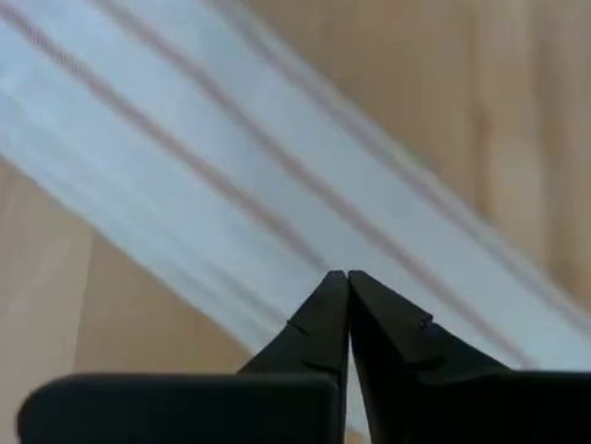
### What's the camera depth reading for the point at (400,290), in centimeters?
roughly 19.7 centimetres

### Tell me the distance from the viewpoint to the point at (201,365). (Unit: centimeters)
roughly 16.9 centimetres

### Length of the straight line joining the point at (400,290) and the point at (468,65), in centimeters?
roughly 14.4 centimetres

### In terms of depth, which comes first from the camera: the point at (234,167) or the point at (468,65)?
the point at (234,167)

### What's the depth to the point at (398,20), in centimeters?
roughly 23.2 centimetres

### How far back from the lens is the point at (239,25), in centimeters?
roughly 20.6 centimetres

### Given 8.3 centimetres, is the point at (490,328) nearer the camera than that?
no

